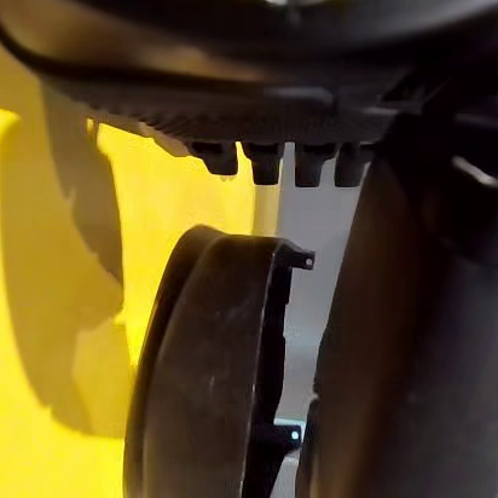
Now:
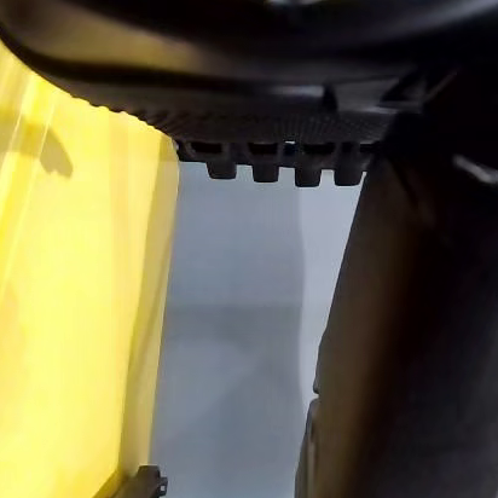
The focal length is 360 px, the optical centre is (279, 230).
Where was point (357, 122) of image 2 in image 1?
on the gripper
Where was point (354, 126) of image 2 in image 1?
on the gripper
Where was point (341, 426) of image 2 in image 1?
on the gripper
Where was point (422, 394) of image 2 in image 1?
on the gripper
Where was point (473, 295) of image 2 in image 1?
on the gripper
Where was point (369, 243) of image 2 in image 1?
on the gripper
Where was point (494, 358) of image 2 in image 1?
on the gripper
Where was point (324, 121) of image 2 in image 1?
on the gripper
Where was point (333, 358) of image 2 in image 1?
on the gripper
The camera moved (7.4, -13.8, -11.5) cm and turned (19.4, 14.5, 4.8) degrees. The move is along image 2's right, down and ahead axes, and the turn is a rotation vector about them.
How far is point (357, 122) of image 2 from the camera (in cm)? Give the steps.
Same point in image 1: it moves with the camera, so can't triangulate
Depth ≈ 6.3 cm
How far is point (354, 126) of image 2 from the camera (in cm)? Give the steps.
Same point in image 1: it moves with the camera, so can't triangulate
Depth ≈ 6.5 cm
